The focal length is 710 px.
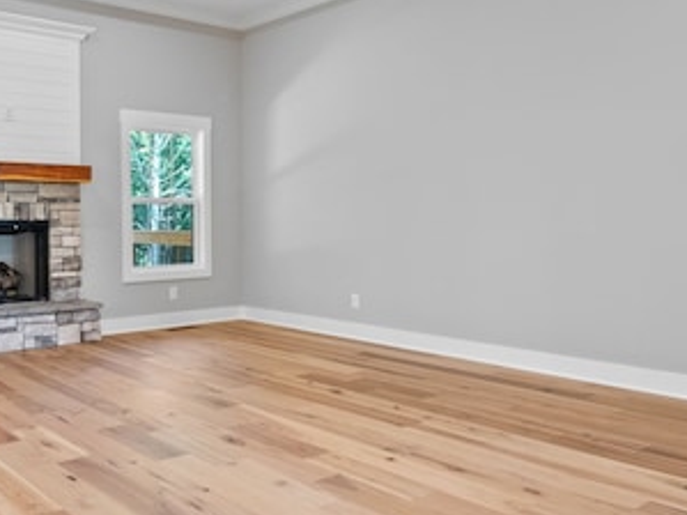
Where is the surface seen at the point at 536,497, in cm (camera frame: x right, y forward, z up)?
(70, 288, -89)

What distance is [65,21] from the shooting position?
5.87 meters

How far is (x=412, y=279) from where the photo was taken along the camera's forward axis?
19.3 feet

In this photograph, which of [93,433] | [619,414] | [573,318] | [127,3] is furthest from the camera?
[127,3]

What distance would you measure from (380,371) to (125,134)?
3.24 meters

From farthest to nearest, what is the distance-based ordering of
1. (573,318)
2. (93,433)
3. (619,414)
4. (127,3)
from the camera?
(127,3) > (573,318) > (619,414) > (93,433)

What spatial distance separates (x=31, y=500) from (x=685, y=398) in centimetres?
365

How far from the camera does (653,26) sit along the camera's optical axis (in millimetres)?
4566

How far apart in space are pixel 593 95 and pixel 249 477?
3359 mm

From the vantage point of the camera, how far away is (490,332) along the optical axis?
542cm

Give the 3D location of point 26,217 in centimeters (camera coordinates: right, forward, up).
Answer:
(-269, 569, 34)

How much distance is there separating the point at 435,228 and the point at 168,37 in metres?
3.19

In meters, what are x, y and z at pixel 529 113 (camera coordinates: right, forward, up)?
(1.25, 5.15, 1.00)

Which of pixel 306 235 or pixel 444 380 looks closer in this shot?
pixel 444 380

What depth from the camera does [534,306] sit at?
17.0 feet

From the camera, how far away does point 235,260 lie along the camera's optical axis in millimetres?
7341

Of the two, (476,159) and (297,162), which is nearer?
(476,159)

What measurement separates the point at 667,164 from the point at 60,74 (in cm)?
465

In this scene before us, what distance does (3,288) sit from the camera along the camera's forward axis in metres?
5.64

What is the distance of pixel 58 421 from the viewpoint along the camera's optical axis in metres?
3.56

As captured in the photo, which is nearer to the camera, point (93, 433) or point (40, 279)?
point (93, 433)

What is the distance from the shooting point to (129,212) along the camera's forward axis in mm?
6417

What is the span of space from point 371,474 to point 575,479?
810 mm
